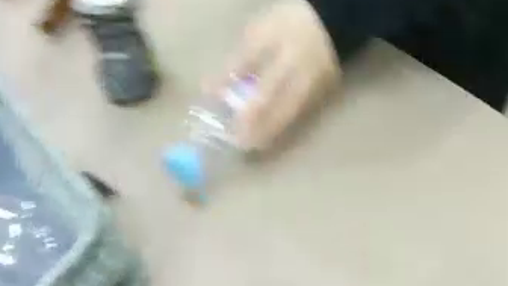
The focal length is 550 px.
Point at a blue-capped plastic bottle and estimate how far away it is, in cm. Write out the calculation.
Position in the image: (197, 159)
Edges: (174, 177), (254, 90)
Span in the image = √((254 - 174)² + (177 - 90)²) = 118 px
Actual span ≈ 9.6 cm
Distance from the camera = focal length · actual span / span in the image = 550 · 9.6 / 118 = 44.7 cm
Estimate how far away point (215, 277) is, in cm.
41.5
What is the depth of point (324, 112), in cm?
50.6
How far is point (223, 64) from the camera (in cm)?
54.1
